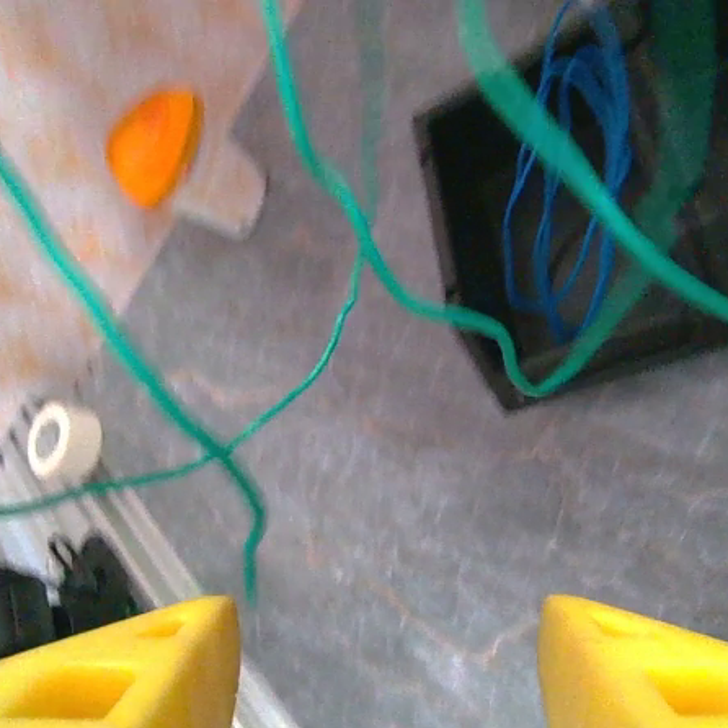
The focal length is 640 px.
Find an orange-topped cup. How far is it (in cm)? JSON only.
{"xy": [160, 155], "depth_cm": 47.3}
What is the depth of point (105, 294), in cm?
70.4
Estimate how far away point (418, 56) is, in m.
0.500
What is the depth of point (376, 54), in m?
0.526
